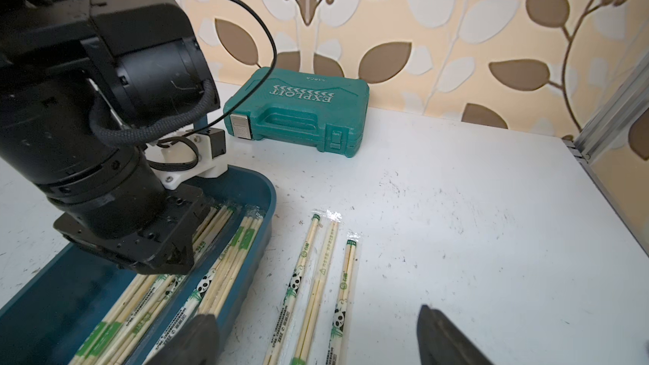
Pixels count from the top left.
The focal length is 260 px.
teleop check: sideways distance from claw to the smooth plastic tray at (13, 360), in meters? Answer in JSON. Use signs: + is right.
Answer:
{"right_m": -0.236}
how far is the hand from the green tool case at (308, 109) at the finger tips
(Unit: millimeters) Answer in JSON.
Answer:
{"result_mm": 399}
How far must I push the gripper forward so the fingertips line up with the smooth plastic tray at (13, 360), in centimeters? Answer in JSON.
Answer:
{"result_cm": 5.8}
